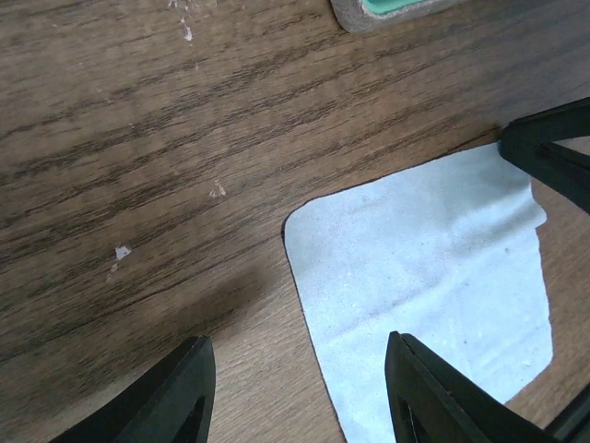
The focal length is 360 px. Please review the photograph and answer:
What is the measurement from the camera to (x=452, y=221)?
161 mm

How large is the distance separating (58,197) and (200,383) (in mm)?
63

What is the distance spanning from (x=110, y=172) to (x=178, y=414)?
0.225ft

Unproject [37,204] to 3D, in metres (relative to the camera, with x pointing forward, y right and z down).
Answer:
(0.096, -0.070, -0.005)

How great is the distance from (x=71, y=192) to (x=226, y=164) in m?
0.044

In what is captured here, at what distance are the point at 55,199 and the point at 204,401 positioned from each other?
0.219 feet

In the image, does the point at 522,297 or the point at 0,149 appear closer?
the point at 0,149

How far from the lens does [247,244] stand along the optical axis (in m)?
0.122

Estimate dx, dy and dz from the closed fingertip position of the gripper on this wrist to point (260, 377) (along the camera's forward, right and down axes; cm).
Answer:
(3.3, -1.4, 2.0)

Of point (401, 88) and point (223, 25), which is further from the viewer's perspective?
point (401, 88)

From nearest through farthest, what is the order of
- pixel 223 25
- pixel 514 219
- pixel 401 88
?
pixel 223 25 < pixel 401 88 < pixel 514 219

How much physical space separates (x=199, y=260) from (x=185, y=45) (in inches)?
2.59

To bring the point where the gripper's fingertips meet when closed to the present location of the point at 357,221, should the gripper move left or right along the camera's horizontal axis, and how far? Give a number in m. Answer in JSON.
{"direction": "right", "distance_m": 0.022}

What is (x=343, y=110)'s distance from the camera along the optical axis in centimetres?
13.2

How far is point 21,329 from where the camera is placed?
0.318ft

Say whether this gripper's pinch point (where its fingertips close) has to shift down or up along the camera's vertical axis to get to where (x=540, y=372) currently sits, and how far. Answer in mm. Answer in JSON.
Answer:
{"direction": "down", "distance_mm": 48}

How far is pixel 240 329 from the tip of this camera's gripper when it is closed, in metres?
0.035

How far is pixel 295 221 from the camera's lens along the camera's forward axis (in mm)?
128

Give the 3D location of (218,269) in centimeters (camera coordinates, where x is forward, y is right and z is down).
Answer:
(11.8, -2.6, 1.5)

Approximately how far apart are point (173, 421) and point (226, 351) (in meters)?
0.056

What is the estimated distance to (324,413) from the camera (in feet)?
0.465

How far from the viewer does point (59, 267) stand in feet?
0.326

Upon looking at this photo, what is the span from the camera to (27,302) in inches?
3.82

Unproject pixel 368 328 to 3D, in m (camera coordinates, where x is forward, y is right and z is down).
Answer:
(0.146, 0.028, 0.042)

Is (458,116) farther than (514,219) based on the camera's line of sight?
No

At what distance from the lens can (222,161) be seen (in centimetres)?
11.6

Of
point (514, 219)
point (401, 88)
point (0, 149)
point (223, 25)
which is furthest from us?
point (514, 219)
